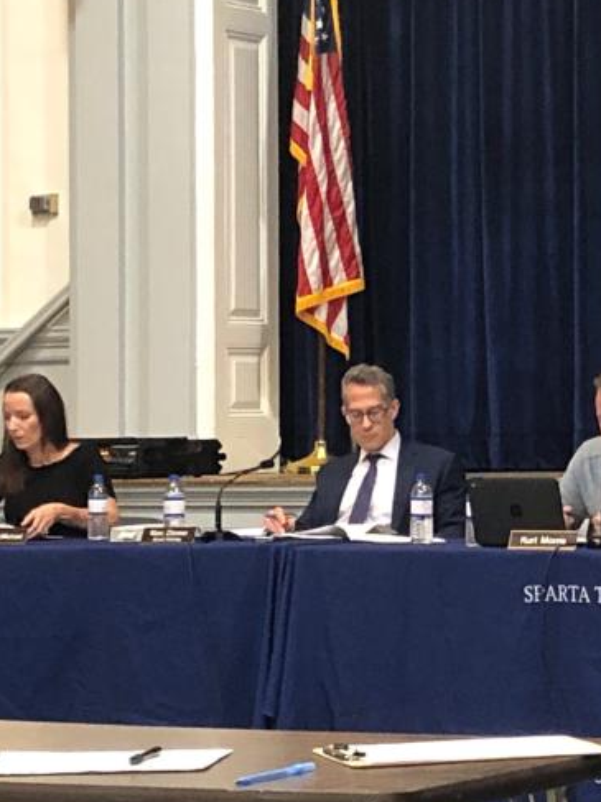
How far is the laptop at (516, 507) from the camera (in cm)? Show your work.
Edges: (470, 511), (562, 511)
Actual span across the view ≈ 23.1 cm
Apparent span = 562 - 470 = 92 px
Focal length ≈ 2400 px
Distance from the camera = focal length · actual span / apparent span = 2400 · 23.1 / 92 = 602.6 cm
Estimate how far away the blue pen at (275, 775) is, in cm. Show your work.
Edges: (235, 783), (316, 766)
Actual span across the view ≈ 10.4 cm
Apparent span = √((316 - 235)² + (783 - 766)²) = 83 px
Distance from the camera = focal length · actual span / apparent span = 2400 · 10.4 / 83 = 300.7 cm
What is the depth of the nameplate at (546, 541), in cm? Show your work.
Edges: (508, 539), (576, 539)
Actual span across the view ≈ 16.8 cm
Apparent span = 576 - 508 = 68 px
Distance from the camera = focal length · actual span / apparent span = 2400 · 16.8 / 68 = 592.9 cm
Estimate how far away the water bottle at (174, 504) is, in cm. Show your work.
Edges: (174, 476), (174, 527)
Actual span across the view ≈ 15.0 cm
Apparent span = 527 - 476 = 51 px
Distance from the camera = focal length · actual span / apparent span = 2400 · 15.0 / 51 = 705.9 cm
